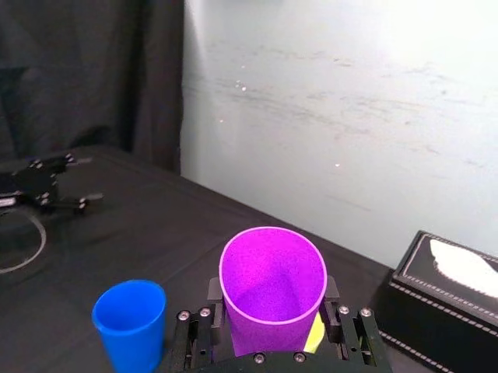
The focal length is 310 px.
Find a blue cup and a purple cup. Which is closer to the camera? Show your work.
Blue cup: at (128, 311), depth: about 31.9 cm
Purple cup: at (272, 268), depth: about 19.4 cm
Comparison: 19.4 < 31.9
Answer: purple cup
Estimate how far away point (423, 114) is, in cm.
61.3
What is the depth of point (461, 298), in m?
0.306
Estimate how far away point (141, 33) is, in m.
0.817
